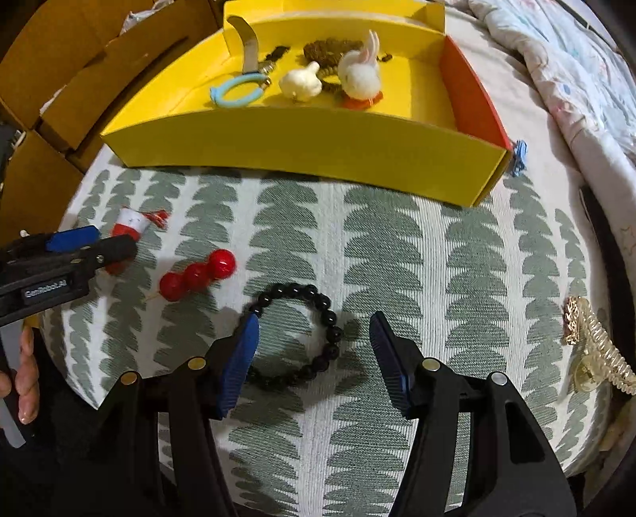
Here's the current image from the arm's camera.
Prompt: Give me the range from the camera to pixel (315, 140).
Response: Approximately 12.8 cm

Prompt: Give me the range from the camera to pixel (361, 148).
Response: Approximately 12.4 cm

Prompt: Give me the range from the camera to pixel (326, 304).
Response: Approximately 13.7 cm

Prompt: Give me the range from the camera to pixel (457, 261).
Response: Approximately 13.2 cm

Prompt: Give me the range from the camera to pixel (210, 133).
Response: Approximately 14.0 cm

Prompt: Give me the range from the camera to pixel (372, 150).
Response: Approximately 12.3 cm

Prompt: Find the distance between pixel (291, 88) and the camera.
Response: Approximately 16.8 cm

